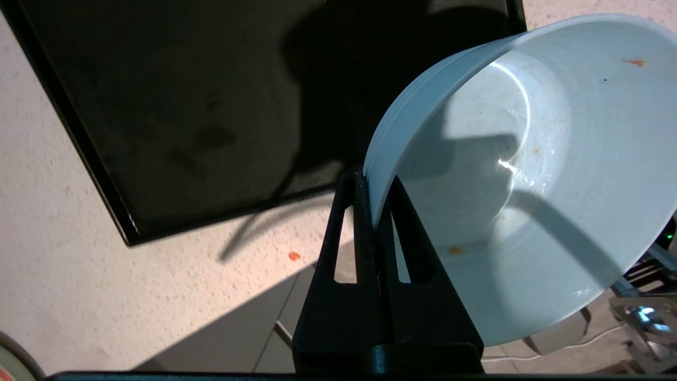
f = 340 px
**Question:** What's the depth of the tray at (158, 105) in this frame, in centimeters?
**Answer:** ~27.7 cm

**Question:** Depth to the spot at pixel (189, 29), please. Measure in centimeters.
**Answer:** ~25.6 cm

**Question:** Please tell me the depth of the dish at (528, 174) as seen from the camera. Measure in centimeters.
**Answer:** ~16.6 cm

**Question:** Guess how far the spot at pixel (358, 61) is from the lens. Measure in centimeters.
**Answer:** ~25.0 cm

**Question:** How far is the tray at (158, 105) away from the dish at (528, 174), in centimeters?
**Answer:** ~27.3 cm

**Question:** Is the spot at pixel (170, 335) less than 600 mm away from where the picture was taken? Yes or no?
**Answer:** Yes

